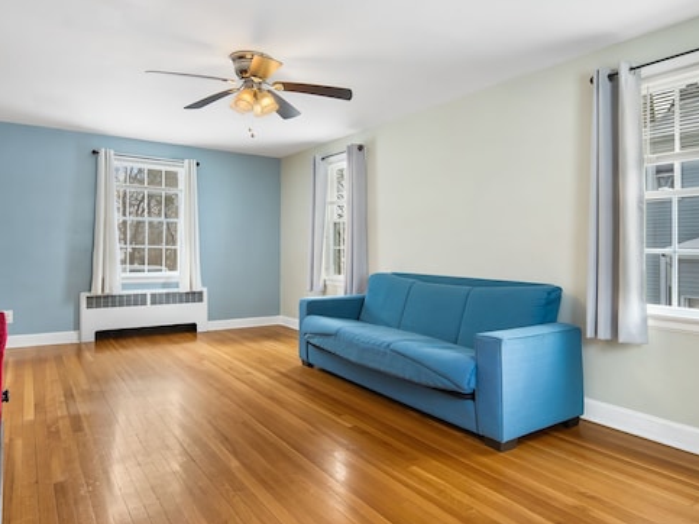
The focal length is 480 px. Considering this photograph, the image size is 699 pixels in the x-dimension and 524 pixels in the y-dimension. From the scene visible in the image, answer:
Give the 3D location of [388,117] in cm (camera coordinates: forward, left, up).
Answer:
(504, -41, 151)

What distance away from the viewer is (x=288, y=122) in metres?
5.18

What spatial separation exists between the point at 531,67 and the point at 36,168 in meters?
5.31

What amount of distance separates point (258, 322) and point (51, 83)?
4.07m

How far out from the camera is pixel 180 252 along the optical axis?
6.42m

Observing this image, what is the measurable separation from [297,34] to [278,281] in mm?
4647

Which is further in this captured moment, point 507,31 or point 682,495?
point 507,31

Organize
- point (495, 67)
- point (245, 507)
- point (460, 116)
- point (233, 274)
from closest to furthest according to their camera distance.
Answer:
point (245, 507)
point (495, 67)
point (460, 116)
point (233, 274)

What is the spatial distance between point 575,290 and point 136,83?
12.4ft

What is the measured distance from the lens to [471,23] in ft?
9.57

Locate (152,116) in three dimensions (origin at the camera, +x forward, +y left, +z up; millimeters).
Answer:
(4980, 2046, 1512)

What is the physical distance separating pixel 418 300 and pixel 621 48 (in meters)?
2.34

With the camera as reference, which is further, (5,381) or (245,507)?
(5,381)

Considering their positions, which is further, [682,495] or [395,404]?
[395,404]

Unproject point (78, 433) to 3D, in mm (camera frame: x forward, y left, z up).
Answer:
(2961, 1671, -1058)

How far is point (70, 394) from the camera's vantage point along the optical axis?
3.73 metres

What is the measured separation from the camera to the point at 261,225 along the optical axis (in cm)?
714

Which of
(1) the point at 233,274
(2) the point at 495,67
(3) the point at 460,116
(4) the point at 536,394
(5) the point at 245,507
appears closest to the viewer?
(5) the point at 245,507

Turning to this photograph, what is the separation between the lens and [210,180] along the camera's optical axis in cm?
667

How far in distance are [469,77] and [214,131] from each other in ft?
10.1

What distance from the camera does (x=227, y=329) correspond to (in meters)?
6.74

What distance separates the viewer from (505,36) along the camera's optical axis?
3.09 meters

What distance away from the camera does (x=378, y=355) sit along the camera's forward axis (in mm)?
3529
